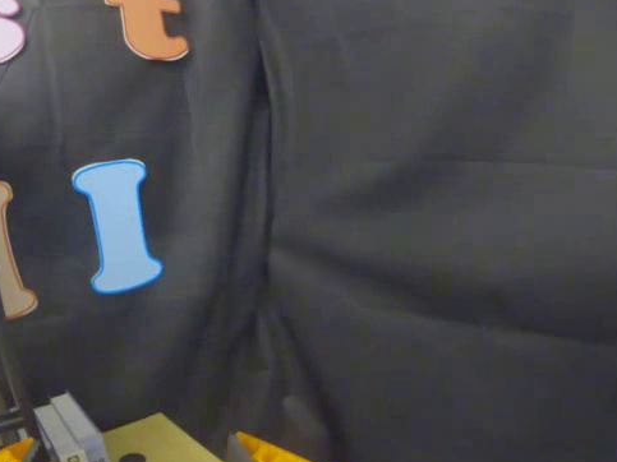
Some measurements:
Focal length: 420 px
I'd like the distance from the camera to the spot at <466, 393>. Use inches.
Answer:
~31 in
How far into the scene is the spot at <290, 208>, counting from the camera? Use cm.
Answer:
~103 cm
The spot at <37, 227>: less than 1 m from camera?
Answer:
yes
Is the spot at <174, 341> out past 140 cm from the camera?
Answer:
no
